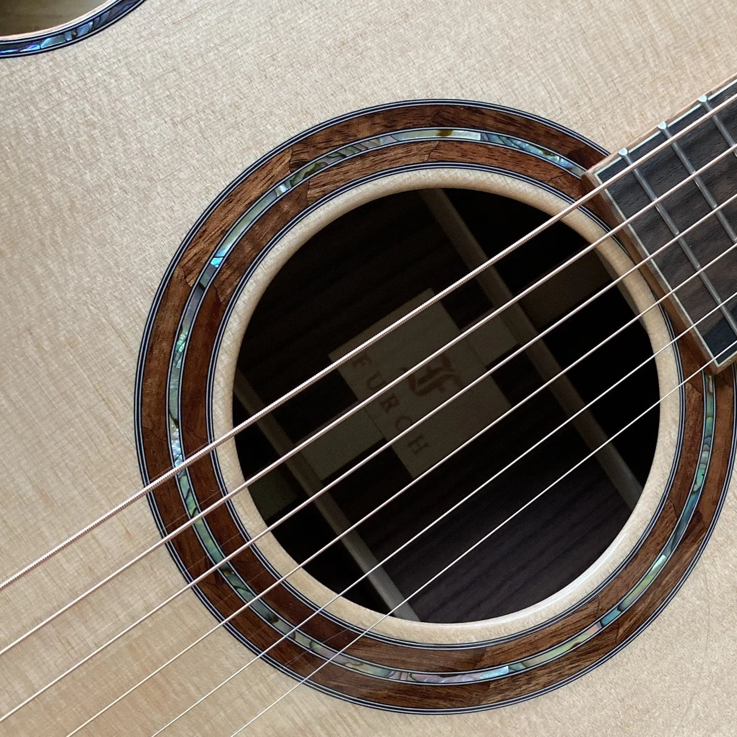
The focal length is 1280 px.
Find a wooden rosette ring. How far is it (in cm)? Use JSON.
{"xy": [205, 481], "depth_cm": 26.5}
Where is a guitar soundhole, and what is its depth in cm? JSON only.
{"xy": [446, 409], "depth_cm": 33.7}
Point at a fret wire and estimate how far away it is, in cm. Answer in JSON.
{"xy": [683, 245], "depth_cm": 28.4}
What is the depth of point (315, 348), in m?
0.33
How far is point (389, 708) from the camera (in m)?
0.27
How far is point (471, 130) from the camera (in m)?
0.28
